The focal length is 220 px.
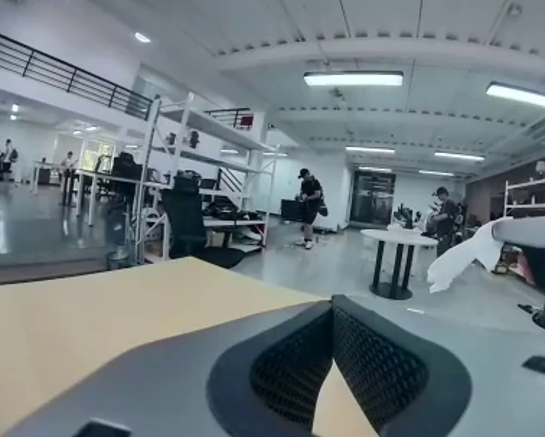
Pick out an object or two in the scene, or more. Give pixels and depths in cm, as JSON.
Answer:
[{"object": "white paper tissue", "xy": [480, 251], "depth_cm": 17.9}]

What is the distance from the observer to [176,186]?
6.325 ft

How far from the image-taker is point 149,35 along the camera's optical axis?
69.32 inches

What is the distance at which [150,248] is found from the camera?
2508mm

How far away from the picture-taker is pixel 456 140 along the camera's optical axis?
3.334m

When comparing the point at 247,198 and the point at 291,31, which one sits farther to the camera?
the point at 247,198

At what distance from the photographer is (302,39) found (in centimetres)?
190.6

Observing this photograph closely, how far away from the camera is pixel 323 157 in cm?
491.6

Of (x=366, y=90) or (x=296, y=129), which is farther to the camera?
(x=296, y=129)

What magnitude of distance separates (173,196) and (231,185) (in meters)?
4.199

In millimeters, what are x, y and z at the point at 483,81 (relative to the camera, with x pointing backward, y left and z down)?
(-1501, -2459, -1652)

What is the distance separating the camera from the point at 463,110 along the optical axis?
88.87 inches

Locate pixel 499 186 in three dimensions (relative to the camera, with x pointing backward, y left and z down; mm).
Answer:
(-3414, -5416, -653)

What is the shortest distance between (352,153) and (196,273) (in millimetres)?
4740

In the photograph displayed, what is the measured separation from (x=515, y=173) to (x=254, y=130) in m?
6.116

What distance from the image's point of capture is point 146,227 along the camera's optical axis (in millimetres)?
2388

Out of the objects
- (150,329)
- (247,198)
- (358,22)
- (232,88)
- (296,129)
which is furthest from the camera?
(296,129)

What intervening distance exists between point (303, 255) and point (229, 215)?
1449 mm
